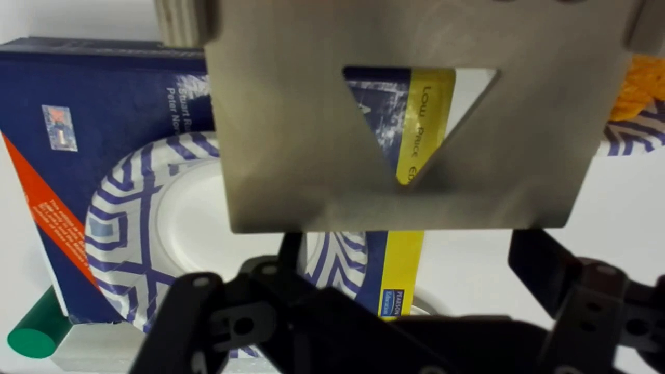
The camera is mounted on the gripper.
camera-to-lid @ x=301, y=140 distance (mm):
120
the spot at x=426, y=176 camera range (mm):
129
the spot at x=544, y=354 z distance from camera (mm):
74
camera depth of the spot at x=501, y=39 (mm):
108
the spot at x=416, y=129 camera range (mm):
217
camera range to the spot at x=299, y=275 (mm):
112
